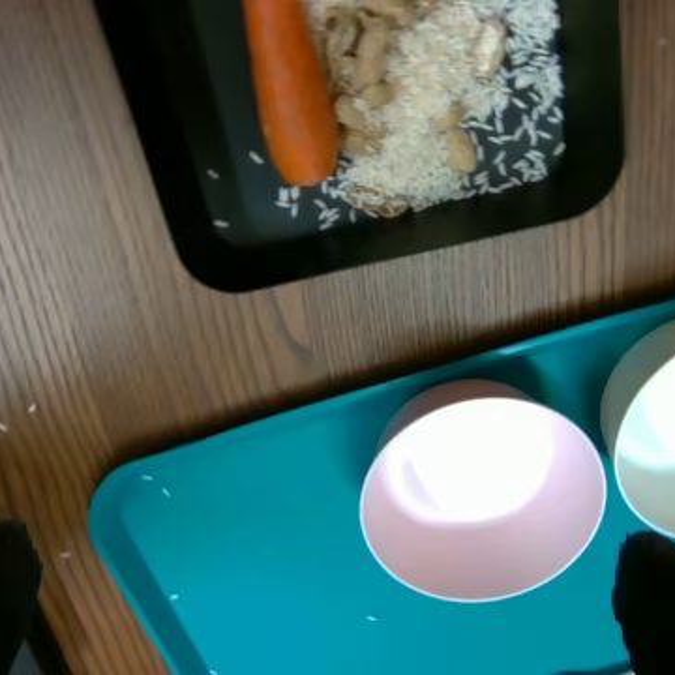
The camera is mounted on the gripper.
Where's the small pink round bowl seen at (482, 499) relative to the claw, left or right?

My answer: right.

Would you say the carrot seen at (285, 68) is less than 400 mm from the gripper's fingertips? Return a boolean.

true

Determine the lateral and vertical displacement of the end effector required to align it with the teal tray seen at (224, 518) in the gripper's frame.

The sideways and vertical offset from the gripper's axis to the teal tray seen at (224, 518) is 6.0 cm left and 17.7 cm down.

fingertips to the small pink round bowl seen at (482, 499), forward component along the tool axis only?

19.8 cm.

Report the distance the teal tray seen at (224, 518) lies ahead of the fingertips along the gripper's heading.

Close to 20.1 cm.

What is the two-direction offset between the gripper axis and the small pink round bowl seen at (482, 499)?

Move the gripper 8.7 cm right and 16.1 cm down.

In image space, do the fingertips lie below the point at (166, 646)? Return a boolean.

False.

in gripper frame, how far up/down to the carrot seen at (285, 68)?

For the arm to point straight at the carrot seen at (285, 68), its up/down shift in gripper coordinates is 6.2 cm up.

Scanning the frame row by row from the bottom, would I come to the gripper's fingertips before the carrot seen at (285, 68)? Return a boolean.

True.

